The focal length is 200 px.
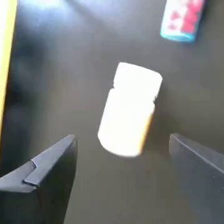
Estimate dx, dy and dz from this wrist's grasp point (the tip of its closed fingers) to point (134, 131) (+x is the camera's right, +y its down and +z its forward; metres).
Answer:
(0.007, -0.004, 0.035)

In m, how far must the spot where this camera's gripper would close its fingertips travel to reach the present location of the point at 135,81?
0.052

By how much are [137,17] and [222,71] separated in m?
0.088

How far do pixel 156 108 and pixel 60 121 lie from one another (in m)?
0.134

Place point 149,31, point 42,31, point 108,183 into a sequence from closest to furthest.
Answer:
point 149,31 < point 108,183 < point 42,31

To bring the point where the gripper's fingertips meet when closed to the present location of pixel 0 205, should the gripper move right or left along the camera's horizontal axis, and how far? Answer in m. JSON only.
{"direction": "left", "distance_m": 0.032}

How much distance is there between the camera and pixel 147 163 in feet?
0.536

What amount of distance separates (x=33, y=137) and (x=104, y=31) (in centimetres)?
18.5

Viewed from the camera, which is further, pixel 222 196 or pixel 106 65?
pixel 106 65

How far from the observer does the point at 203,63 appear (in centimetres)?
13.7

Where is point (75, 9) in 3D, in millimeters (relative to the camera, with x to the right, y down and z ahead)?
(-45, -123, 241)

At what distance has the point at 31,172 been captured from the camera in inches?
2.60

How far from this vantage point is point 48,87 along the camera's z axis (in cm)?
27.5

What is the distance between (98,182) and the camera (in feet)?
0.660

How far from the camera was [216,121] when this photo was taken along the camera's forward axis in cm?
13.0

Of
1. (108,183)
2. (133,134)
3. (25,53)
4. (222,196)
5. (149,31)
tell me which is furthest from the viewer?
(25,53)

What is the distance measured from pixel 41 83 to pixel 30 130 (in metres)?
0.074

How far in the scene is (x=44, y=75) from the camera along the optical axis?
0.282 m

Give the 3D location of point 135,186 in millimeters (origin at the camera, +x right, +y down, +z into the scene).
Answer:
(20, 63, 170)

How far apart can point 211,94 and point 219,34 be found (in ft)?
0.129

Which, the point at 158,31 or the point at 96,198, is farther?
the point at 96,198

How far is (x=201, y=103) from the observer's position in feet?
0.449

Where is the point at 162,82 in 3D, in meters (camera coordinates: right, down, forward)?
(0.039, -0.023, 0.157)

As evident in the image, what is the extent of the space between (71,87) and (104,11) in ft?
0.297

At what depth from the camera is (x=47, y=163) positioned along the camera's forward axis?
7.3cm

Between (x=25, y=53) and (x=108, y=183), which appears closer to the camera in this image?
(x=108, y=183)

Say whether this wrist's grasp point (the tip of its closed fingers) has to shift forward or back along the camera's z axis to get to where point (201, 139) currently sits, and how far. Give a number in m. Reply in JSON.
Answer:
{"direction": "forward", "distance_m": 0.026}
